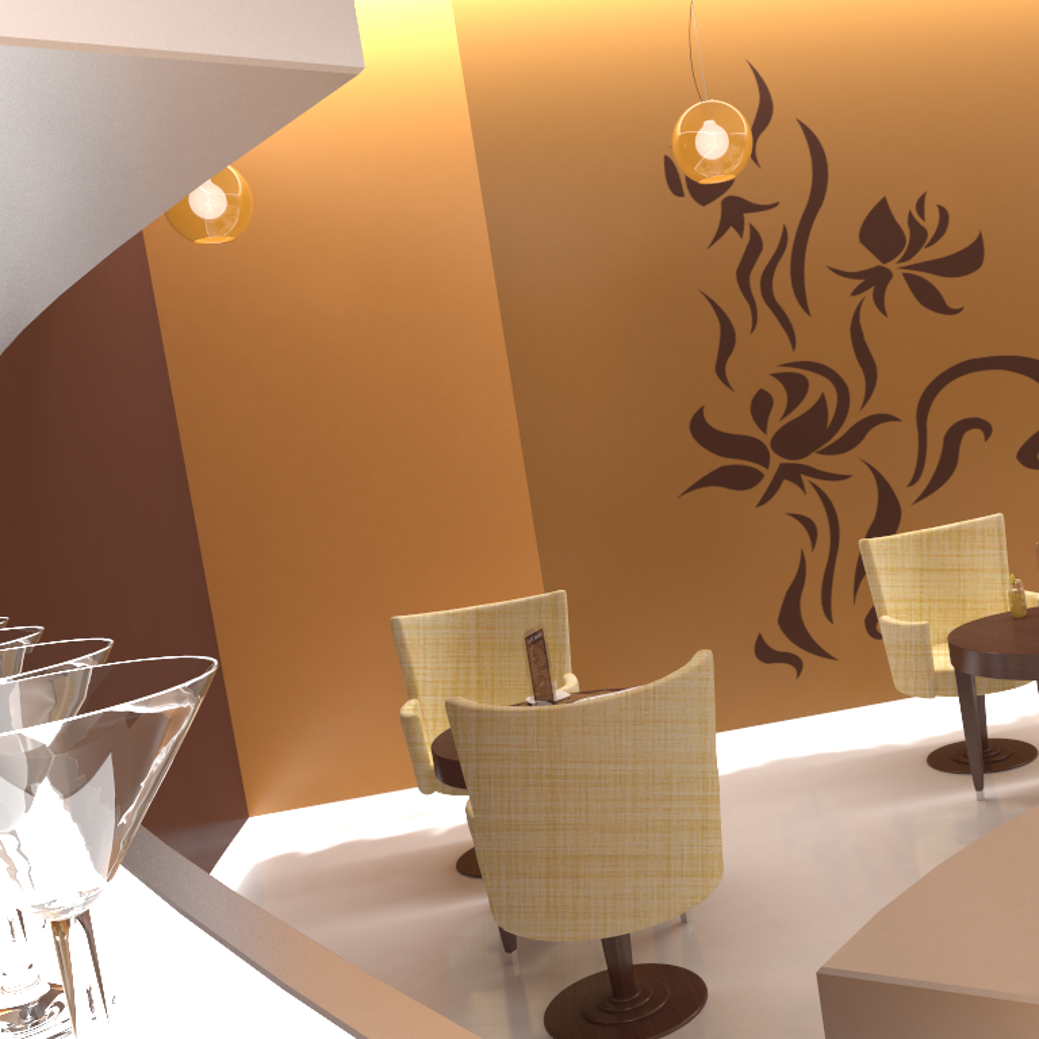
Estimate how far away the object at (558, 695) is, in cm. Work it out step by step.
Endpoints: (525, 703), (571, 692)
Real size ≈ 17.4 cm
Size in pixels = sqrt((571 - 525)^2 + (703 - 692)^2) = 47 px
Focal length ≈ 1200 px
Distance from the camera = focal length * real size / size in pixels = 1200 * 17.4 / 47 = 444.3 cm
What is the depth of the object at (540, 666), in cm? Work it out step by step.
Endpoints: (534, 629), (546, 704)
Real size ≈ 26.2 cm
Size in pixels = sqrt((546 - 534)^2 + (704 - 629)^2) = 76 px
Distance from the camera = focal length * real size / size in pixels = 1200 * 26.2 / 76 = 413.7 cm
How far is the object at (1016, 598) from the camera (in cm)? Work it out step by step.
Endpoints: (1011, 573), (1018, 618)
Real size ≈ 18.0 cm
Size in pixels = sqrt((1018 - 1011)^2 + (618 - 573)^2) = 46 px
Distance from the camera = focal length * real size / size in pixels = 1200 * 18.0 / 46 = 469.6 cm
